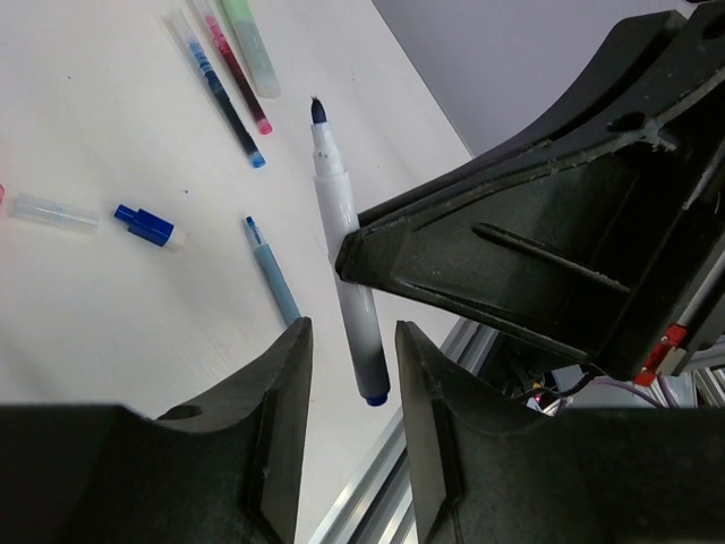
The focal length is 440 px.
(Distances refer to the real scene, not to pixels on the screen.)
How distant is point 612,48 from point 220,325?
25.0cm

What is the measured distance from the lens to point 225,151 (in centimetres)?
34.6

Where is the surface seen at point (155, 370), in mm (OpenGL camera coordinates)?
(-118, -53, -249)

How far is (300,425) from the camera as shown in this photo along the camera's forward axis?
4.55 inches

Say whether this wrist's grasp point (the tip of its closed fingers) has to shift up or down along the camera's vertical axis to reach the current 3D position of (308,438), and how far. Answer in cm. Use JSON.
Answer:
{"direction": "down", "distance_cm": 9.1}

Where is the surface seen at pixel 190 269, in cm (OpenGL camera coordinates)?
(-11.3, 0.5, -28.7)

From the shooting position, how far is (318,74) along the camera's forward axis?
47.5 centimetres

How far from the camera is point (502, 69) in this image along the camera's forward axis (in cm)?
68.9

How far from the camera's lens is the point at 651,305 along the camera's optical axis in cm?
12.0

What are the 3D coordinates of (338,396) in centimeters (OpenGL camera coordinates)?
(-2.0, -9.0, -33.0)

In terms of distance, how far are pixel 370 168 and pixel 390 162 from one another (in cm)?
4.0

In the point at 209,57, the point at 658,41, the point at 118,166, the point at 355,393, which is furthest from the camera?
the point at 209,57

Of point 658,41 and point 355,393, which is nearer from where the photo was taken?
point 658,41

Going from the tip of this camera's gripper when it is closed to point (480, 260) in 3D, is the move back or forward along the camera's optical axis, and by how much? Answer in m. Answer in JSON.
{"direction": "back", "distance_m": 0.029}

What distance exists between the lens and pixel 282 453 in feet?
0.29

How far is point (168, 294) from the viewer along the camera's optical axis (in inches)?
10.67

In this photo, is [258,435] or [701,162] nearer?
[258,435]

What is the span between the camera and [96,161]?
0.891 feet

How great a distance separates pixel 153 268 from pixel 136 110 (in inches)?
4.67

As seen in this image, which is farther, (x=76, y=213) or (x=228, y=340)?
(x=228, y=340)

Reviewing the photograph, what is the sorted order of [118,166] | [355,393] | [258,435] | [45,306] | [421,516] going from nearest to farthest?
[258,435], [421,516], [45,306], [118,166], [355,393]

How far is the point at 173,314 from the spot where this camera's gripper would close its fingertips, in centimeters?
16.5

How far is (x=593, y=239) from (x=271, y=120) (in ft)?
1.09

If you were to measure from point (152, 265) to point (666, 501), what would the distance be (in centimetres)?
28.4

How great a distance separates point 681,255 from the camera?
11.6 cm

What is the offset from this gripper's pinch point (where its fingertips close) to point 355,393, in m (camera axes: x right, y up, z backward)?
(-0.005, -0.072, -0.193)

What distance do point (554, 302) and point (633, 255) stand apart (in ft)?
0.08
